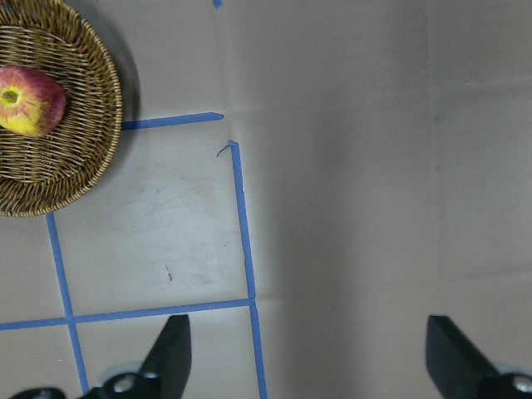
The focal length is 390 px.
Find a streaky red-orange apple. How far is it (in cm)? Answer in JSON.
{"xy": [32, 97], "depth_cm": 38.9}
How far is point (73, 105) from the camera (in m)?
0.445
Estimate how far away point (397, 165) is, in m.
0.467
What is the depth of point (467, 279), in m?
0.500
